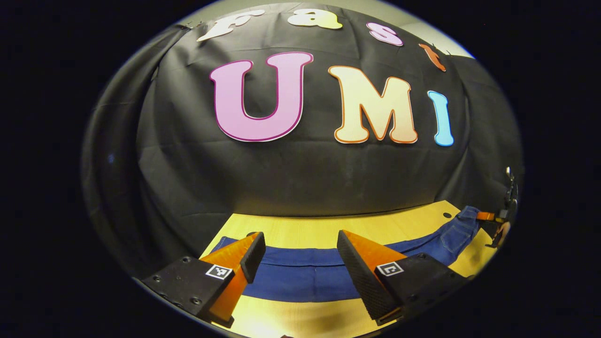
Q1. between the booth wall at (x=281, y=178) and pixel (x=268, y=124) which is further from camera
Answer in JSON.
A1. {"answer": "booth wall at (x=281, y=178)"}

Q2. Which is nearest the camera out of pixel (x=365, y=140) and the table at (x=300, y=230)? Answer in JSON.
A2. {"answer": "pixel (x=365, y=140)"}

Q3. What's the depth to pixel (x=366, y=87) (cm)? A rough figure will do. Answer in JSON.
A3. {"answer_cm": 36}

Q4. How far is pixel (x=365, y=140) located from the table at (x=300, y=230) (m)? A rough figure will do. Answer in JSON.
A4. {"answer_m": 0.41}

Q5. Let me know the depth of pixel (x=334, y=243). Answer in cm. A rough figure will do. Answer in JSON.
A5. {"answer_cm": 43}

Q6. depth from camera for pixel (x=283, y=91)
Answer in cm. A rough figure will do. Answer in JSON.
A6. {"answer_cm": 34}

